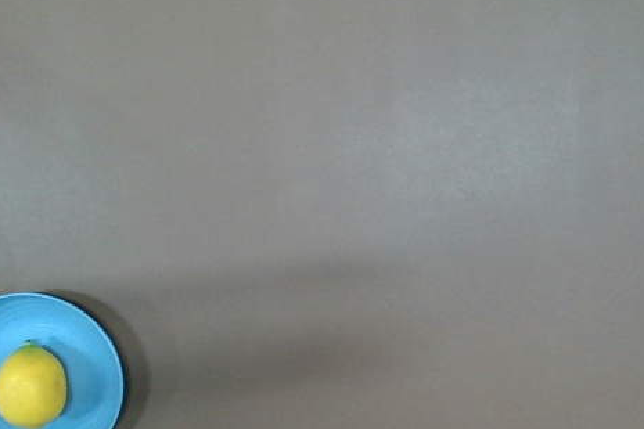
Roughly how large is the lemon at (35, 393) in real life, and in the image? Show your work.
True size ≈ 7.9 cm
Edge pixels: (3, 361), (58, 416)
Size in the image = sqrt((58 - 3)^2 + (416 - 361)^2) = 78 px
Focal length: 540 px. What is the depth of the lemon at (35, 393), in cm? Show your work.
Distance from the camera = focal length * true size / size in the image = 540 * 7.9 / 78 = 54.7 cm
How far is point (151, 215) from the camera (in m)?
0.583
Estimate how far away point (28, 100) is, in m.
0.566
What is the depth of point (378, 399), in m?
0.609
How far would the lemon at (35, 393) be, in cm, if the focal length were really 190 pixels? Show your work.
Distance from the camera = focal length * true size / size in the image = 190 * 7.9 / 78 = 19.2 cm
